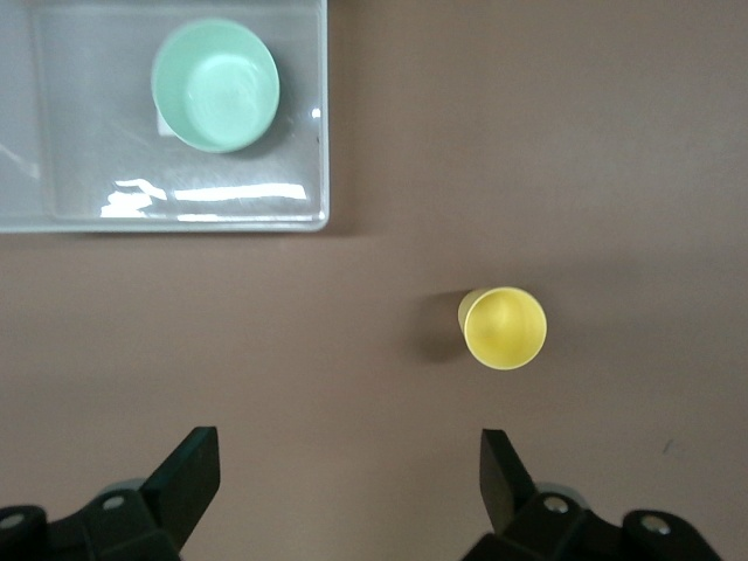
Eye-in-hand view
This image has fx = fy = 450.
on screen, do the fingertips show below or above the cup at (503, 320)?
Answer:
Below
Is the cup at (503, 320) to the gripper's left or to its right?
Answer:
Right
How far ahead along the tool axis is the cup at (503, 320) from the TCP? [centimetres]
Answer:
Approx. 32 cm
